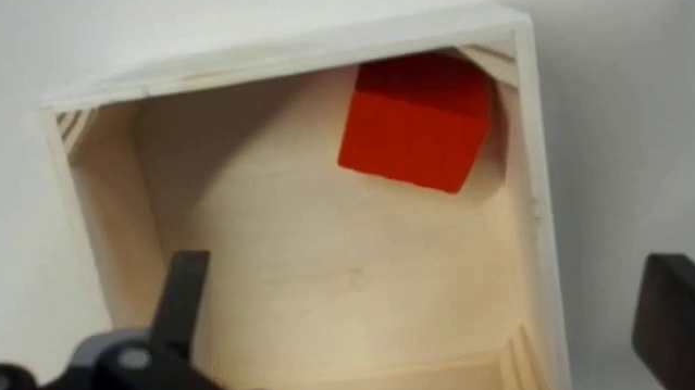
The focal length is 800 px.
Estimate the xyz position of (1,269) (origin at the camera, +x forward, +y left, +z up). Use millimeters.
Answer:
(295, 133, -29)

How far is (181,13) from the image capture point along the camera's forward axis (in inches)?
10.38

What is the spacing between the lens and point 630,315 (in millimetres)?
289

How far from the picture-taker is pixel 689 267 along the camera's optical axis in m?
0.154

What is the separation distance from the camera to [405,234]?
0.923 ft

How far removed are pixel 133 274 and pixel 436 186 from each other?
0.330ft

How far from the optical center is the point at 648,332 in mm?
162

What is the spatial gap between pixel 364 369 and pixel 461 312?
42mm

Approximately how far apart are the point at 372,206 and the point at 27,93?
0.129 m

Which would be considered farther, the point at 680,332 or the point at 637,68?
the point at 637,68

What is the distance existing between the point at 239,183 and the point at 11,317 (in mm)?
109

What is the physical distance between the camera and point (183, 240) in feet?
0.936

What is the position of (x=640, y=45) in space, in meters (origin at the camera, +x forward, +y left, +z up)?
(0.261, -0.091, 0.047)

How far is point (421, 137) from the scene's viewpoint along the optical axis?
23.9 centimetres

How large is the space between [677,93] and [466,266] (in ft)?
0.286

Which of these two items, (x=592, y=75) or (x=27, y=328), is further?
(x=27, y=328)

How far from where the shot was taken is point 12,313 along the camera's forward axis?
300mm

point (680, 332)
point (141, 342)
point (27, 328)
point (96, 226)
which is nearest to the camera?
point (141, 342)

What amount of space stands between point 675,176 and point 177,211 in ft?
0.553

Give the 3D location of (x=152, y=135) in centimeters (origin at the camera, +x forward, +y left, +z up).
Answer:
(27.4, 6.8, 2.1)

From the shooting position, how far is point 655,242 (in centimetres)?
28.1

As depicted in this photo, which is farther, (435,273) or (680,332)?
(435,273)

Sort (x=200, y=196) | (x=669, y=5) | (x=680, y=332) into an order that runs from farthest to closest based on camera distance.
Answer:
(x=200, y=196) → (x=669, y=5) → (x=680, y=332)
